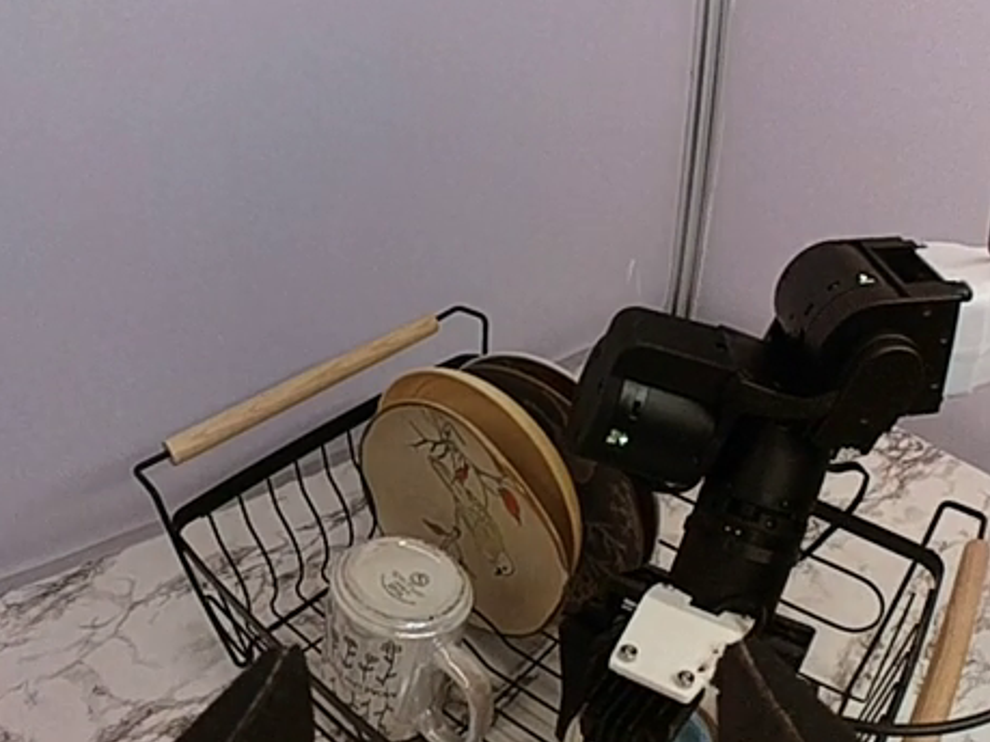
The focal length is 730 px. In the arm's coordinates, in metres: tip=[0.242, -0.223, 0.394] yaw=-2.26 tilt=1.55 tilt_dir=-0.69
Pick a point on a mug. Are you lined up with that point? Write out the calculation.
Mug: pixel (400, 600)
Spot straight below the gripper: below the picture
Offset right in the picture ≈ -0.059 m
Offset up in the picture ≈ 0.225 m
Picture right, in the arm's axes = (cos(yaw), sin(yaw)) = (cos(-2.26), sin(-2.26)) = (-0.636, -0.772)
Picture up, in the arm's axes = (-sin(yaw), cos(yaw)) = (0.772, -0.636)
Move = offset right * picture right + offset up * picture up = -0.059 * (-0.636, -0.772) + 0.225 * (0.772, -0.636) = (0.211, -0.098) m
Goal = tip + move = (0.242, -0.223) + (0.211, -0.098) = (0.453, -0.321) m
Distance to move = sqrt(0.211^2 + (-0.098)^2) = 0.233 m
Lined up (within 0.02 m)? 0.233 >= 0.02, so no
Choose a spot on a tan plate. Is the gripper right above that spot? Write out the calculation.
Tan plate: pixel (443, 488)
Spot straight below the gripper: below the picture
Offset right in the picture ≈ -0.043 m
Offset up in the picture ≈ 0.356 m
Picture right, in the arm's axes = (cos(yaw), sin(yaw)) = (cos(-2.26), sin(-2.26)) = (-0.636, -0.772)
Picture up, in the arm's axes = (-sin(yaw), cos(yaw)) = (0.772, -0.636)
Move = offset right * picture right + offset up * picture up = -0.043 * (-0.636, -0.772) + 0.356 * (0.772, -0.636) = (0.302, -0.193) m
Goal = tip + move = (0.242, -0.223) + (0.302, -0.193) = (0.544, -0.416) m
Distance to move = sqrt(0.302^2 + (-0.193)^2) = 0.358 m
Lined up (within 0.02 m)? 0.358 >= 0.02, so no
